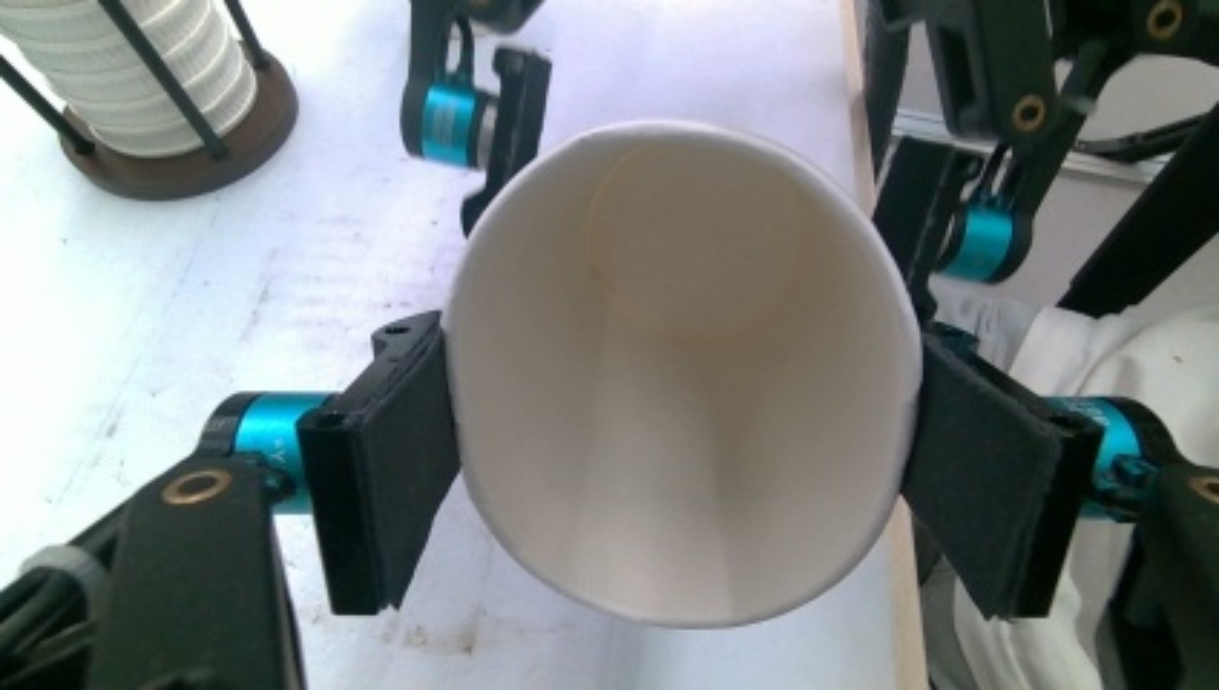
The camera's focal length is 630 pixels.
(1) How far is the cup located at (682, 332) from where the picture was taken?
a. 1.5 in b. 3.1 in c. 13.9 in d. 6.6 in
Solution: d
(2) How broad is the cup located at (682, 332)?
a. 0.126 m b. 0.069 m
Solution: b
